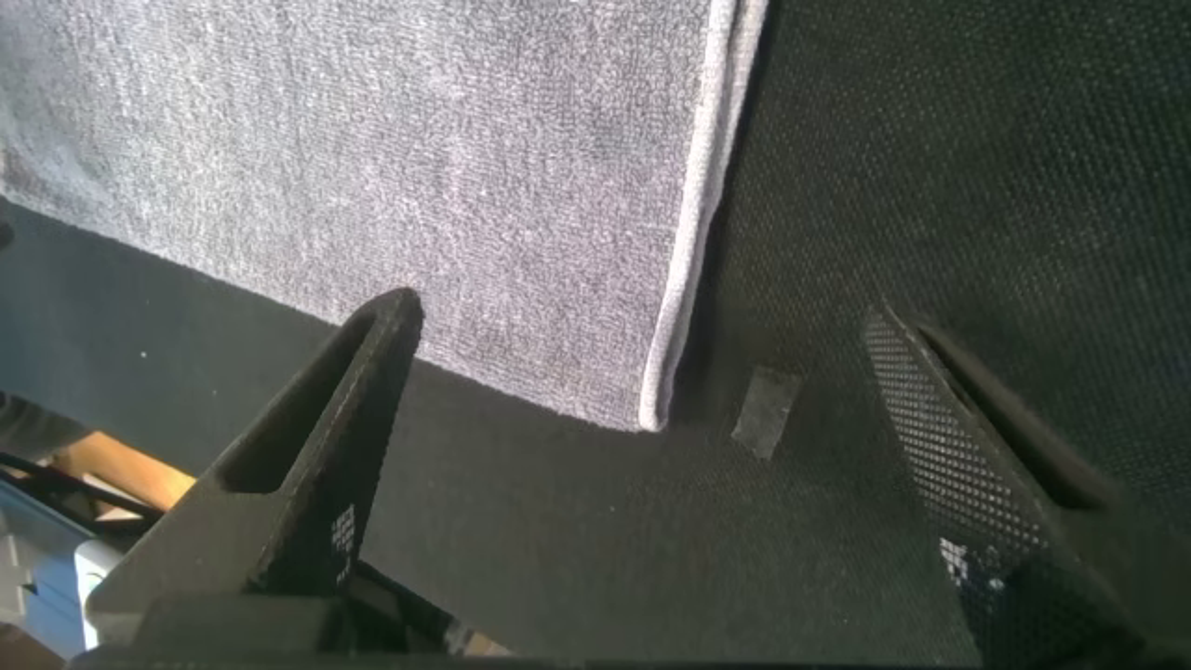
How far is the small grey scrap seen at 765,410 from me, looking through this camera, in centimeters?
Close to 18.8 cm.
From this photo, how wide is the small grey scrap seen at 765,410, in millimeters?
13 mm or so.
